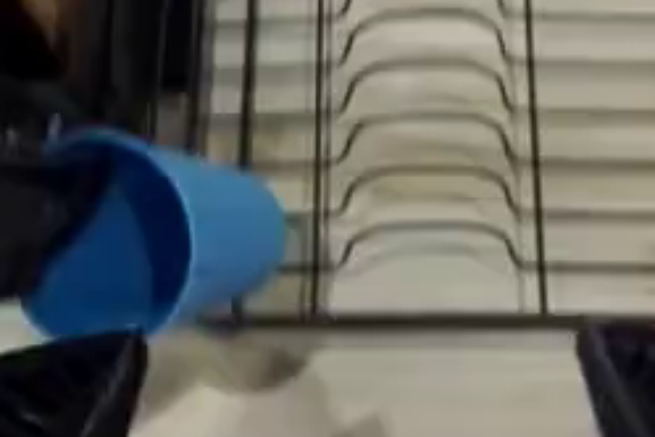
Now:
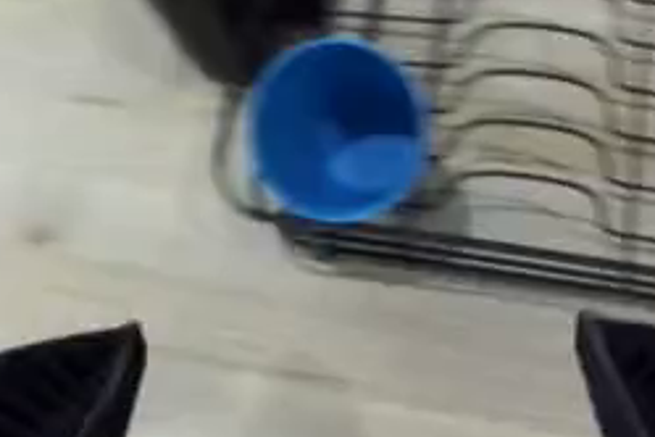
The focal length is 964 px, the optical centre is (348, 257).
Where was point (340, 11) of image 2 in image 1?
[215, 66]
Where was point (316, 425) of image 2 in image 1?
out of view
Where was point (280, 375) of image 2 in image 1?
out of view
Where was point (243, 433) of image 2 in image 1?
out of view
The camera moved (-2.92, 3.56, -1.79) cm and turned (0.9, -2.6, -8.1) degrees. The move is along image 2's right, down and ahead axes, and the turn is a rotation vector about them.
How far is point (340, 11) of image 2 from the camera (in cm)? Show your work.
In image 1: (215, 66)
Lens distortion: small
Corrected for the turn = (215, 66) rotated by (-0.9, 2.6, 8.1) degrees = (286, 69)
Parallax in y = 69 − 11 = 58 px
Pixels from centre = 69 − 257 = -188 px
Depth = (focal length × move down − pixels from centre × move ahead) ÷ parallax = (964 × 3.56 − (-188) × (-1.79)) ÷ 58 = (3431.84 − 336.52) ÷ 58 = 3095.32 ÷ 58 = 53.4 cm
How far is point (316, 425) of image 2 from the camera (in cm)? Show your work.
In image 1: out of view, so can't triangulate
Estimated depth ≈ 47.2 cm
